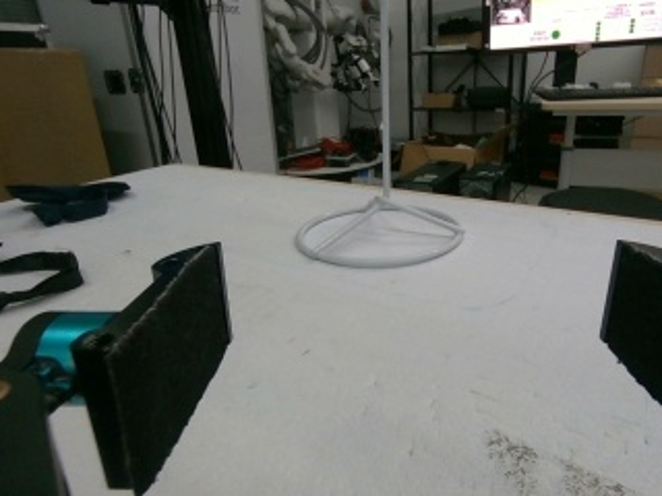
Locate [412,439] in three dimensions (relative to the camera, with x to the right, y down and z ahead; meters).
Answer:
(0.032, 0.075, 0.173)

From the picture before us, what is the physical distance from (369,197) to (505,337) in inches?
11.12

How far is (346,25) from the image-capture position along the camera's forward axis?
332.2 cm

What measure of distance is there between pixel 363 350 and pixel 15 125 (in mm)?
2062

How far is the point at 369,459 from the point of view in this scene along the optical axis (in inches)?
6.54

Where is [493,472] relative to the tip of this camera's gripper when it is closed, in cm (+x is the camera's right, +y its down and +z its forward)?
(3.9, 7.3, 4.3)

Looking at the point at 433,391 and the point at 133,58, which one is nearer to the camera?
the point at 433,391

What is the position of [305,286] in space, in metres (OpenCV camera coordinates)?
(-0.016, 0.025, 0.302)

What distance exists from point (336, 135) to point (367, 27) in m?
0.825

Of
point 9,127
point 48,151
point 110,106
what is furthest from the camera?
point 110,106

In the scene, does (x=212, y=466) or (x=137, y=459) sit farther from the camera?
(x=212, y=466)

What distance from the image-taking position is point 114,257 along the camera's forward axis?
1.237 ft

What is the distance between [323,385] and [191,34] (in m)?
1.464

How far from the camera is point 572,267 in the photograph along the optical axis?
29.3 cm

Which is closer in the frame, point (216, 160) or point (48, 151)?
point (216, 160)

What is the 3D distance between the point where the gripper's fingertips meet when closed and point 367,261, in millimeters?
209

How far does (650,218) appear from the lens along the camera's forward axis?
0.962m

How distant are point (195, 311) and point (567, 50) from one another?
1.814 metres

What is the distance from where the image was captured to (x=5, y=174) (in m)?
1.819

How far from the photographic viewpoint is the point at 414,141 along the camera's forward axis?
2.812m

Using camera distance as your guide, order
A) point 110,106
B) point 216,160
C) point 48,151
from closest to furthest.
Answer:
point 216,160
point 48,151
point 110,106

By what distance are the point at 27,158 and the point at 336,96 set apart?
7.061ft

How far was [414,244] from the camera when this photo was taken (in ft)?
1.159

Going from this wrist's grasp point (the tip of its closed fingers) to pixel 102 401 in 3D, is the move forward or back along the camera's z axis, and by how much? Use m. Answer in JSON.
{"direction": "back", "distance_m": 0.047}

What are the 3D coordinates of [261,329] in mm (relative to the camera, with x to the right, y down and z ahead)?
(-38, 46, 256)

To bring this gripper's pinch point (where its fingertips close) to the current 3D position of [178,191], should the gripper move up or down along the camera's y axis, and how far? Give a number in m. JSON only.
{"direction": "up", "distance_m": 0.076}

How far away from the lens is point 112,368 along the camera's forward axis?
2.49 inches
